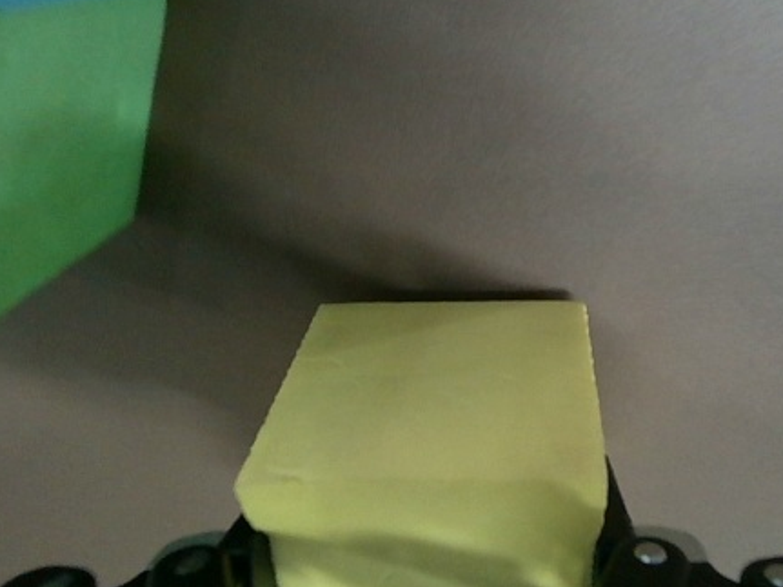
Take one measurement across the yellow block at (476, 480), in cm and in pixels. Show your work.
Physical span ~ 6.1 cm
Endpoints: (238, 480), (605, 480)
Apparent span = 605 - 238 = 367 px
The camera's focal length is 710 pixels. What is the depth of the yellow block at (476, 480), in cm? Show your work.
Distance = focal length * physical span / apparent span = 710 * 6.1 / 367 = 11.8 cm
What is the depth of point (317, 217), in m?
0.171
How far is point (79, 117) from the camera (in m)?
0.137
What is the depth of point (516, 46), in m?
0.152
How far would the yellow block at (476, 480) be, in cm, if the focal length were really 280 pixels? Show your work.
Distance = focal length * physical span / apparent span = 280 * 6.1 / 367 = 4.7 cm
